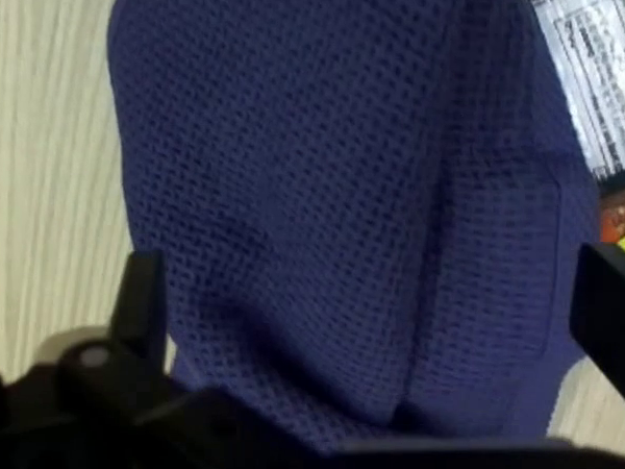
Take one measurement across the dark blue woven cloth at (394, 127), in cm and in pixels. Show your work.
Real size ≈ 14.4 cm
Edges: (121, 145), (568, 117)
Apparent size = √((568 - 121)² + (145 - 117)²) = 448 px
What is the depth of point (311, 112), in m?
0.219
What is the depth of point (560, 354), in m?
0.244
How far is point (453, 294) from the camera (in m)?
0.243
